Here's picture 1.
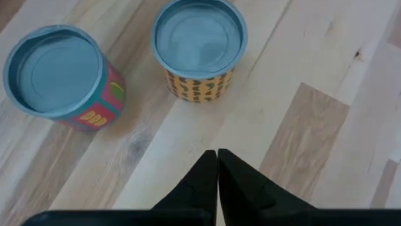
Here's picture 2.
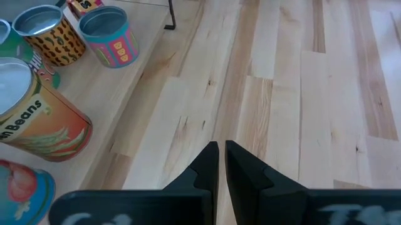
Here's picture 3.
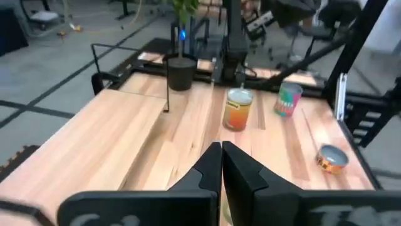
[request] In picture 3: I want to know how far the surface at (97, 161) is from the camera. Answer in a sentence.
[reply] The surface at (97, 161) sits 396 mm from the camera.
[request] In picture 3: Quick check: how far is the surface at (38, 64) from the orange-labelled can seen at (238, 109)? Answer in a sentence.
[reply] The real-world distance between the surface at (38, 64) and the orange-labelled can seen at (238, 109) is approximately 3006 mm.
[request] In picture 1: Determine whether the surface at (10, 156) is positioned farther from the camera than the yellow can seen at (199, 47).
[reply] Yes
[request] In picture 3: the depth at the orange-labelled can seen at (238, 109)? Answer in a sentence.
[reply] The estimated depth of the orange-labelled can seen at (238, 109) from the camera is 519 mm.
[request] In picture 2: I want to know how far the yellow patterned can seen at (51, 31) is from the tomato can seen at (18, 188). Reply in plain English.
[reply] Straight-line distance, the yellow patterned can seen at (51, 31) to the tomato can seen at (18, 188): 199 mm.
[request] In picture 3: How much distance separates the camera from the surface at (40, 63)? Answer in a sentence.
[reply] The surface at (40, 63) appears at a camera distance of 2571 mm.
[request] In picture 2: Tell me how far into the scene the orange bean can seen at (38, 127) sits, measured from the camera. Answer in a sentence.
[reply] From where the picture was taken, the orange bean can seen at (38, 127) is about 183 mm away.
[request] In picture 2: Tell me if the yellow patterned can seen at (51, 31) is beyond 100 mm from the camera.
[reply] Yes
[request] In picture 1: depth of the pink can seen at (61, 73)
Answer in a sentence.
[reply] As far as I can tell, the pink can seen at (61, 73) is 166 mm from the camera.
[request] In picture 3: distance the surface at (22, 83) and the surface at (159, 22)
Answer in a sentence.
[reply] The distance of the surface at (22, 83) from the surface at (159, 22) is about 3031 mm.
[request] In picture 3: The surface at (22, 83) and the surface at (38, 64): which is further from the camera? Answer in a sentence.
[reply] Measured from the camera, the farther of the surface at (22, 83) and the surface at (38, 64) is the surface at (38, 64).
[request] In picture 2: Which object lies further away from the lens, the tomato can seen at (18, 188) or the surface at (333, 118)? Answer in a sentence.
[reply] Ranking the tomato can seen at (18, 188) and the surface at (333, 118) by depth, the farther comes out as the surface at (333, 118).
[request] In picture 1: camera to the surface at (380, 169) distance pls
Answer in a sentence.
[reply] The camera depth at the surface at (380, 169) is 204 mm.
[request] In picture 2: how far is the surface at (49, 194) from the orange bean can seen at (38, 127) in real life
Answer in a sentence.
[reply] A straight line from the orange bean can seen at (38, 127) to the surface at (49, 194) would be 77 mm long.
